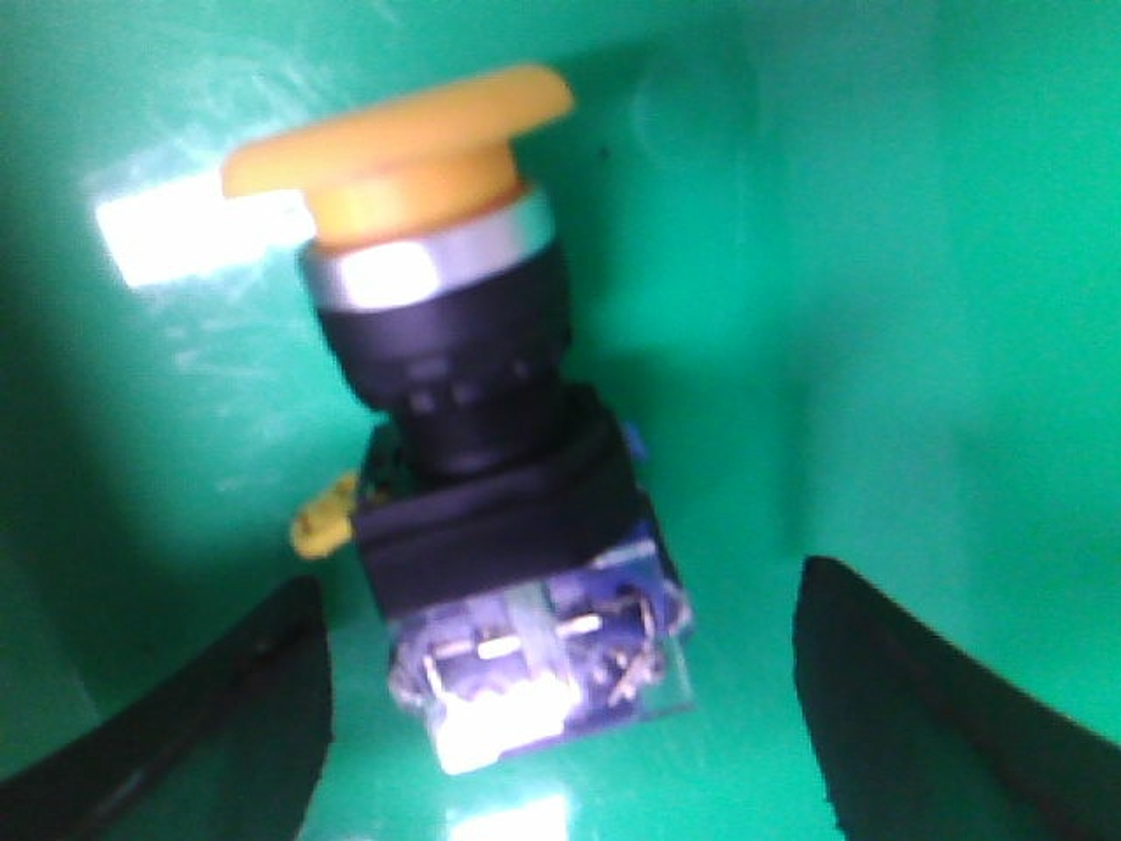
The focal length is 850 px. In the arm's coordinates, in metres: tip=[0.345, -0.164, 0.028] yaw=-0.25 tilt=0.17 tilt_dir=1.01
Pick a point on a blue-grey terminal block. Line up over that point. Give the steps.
Blue-grey terminal block: pixel (545, 675)
Spot straight below the gripper: (572, 635)
Gap right in the image ≈ -0.004 m
Gap up in the image ≈ 0.001 m
Image right, in the arm's axes = (cos(yaw), sin(yaw)) = (cos(-0.25), sin(-0.25)) = (0.969, -0.247)
Image up, in the arm's axes = (-sin(yaw), cos(yaw)) = (0.247, 0.969)
Move = gap right × image right + gap up × image up = -0.004 × (0.969, -0.247) + 0.001 × (0.247, 0.969) = (-0.004, 0.002) m
Target = tip + move = (0.345, -0.164) + (-0.004, 0.002) = (0.341, -0.162) m
Length of the move = √((-0.004)² + 0.002²) = 0.004 m
Lined up already (within 0.02 m)? 0.004 < 0.02, so yes
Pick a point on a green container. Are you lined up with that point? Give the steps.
Green container: pixel (913, 281)
Spot straight below the gripper: (572, 635)
Gap right in the image ≈ 0.053 m
Gap up in the image ≈ 0.046 m
Image right, in the arm's axes = (cos(yaw), sin(yaw)) = (cos(-0.25), sin(-0.25)) = (0.969, -0.247)
Image up, in the arm's axes = (-sin(yaw), cos(yaw)) = (0.247, 0.969)
Move = gap right × image right + gap up × image up = 0.053 × (0.969, -0.247) + 0.046 × (0.247, 0.969) = (0.063, 0.031) m
Target = tip + move = (0.345, -0.164) + (0.063, 0.031) = (0.408, -0.133) m
Length of the move = √(0.063² + 0.031²) = 0.070 m
Lined up (within 0.02 m)? 0.070 ≥ 0.02, so no
